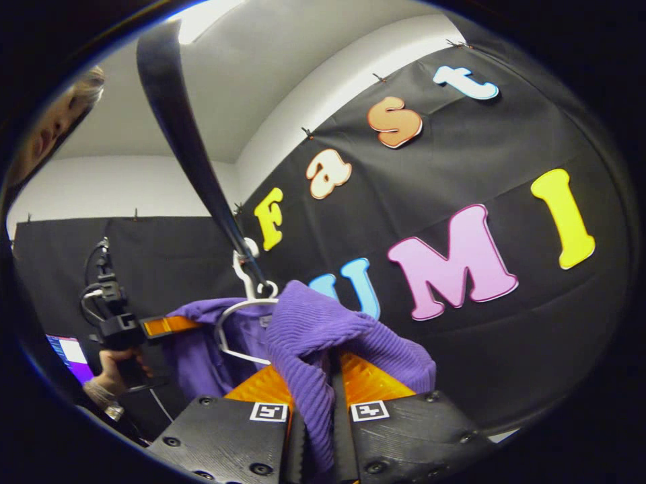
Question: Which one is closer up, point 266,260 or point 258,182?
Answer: point 266,260

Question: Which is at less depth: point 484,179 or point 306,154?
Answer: point 484,179

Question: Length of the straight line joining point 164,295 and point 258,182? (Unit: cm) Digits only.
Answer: 130.3

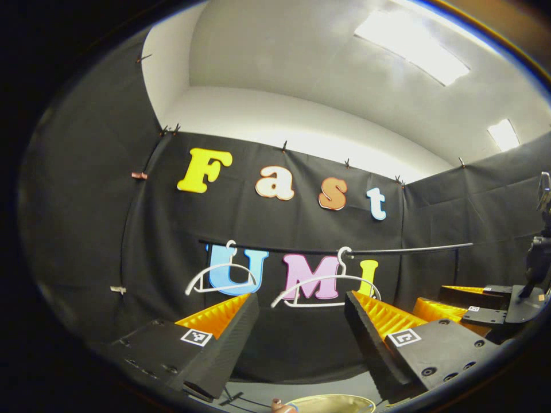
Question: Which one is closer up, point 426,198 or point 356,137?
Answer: point 426,198

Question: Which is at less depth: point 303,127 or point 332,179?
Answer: point 332,179

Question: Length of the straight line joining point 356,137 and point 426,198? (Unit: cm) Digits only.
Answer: 112.7

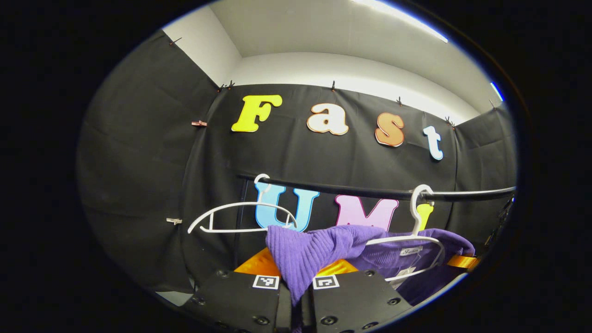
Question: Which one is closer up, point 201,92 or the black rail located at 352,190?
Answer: black rail located at 352,190

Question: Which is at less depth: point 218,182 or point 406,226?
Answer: point 406,226

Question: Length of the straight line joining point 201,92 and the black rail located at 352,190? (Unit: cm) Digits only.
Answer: 117.8

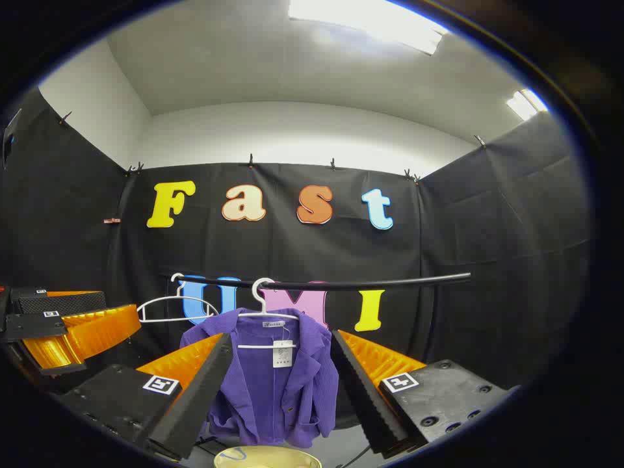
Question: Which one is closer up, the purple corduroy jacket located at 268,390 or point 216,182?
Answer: purple corduroy jacket located at 268,390

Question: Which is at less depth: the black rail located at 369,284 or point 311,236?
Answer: black rail located at 369,284

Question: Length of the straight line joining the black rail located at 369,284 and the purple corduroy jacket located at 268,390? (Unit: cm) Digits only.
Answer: 39.0

